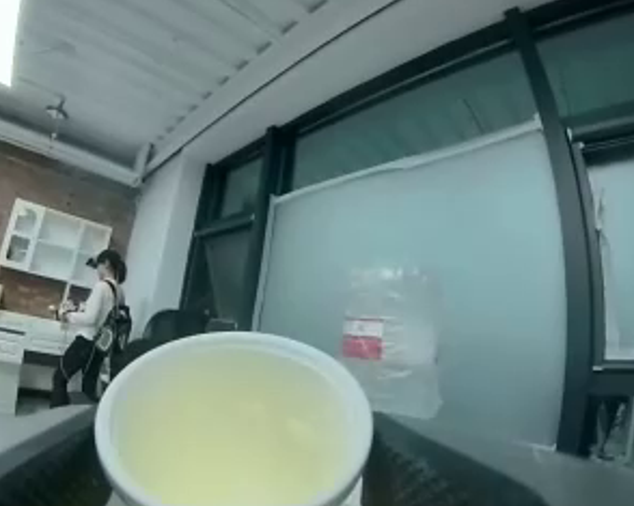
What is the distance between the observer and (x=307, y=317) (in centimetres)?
176.2

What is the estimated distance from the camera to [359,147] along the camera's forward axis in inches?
76.62

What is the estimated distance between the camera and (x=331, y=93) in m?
1.950

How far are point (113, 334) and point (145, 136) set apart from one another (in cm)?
203.1

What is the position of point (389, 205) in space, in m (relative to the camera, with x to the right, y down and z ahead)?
(0.354, -0.229, 1.609)

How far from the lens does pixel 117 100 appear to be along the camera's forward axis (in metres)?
2.281

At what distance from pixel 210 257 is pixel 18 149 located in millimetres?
2334

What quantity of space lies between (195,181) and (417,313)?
252.3 cm

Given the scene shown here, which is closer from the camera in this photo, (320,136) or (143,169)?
(320,136)

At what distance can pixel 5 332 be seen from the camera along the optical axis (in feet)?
5.380

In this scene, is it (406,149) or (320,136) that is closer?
(406,149)

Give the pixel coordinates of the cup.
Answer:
(233,453)

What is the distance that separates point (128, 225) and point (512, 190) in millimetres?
3423

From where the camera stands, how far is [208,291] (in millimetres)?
2611

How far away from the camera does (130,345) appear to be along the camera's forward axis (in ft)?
3.616

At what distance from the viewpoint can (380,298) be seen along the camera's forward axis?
791 mm

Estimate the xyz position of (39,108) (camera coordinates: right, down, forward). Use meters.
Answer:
(-2.547, -1.428, 2.225)

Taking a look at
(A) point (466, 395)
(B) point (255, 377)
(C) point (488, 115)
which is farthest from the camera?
(C) point (488, 115)
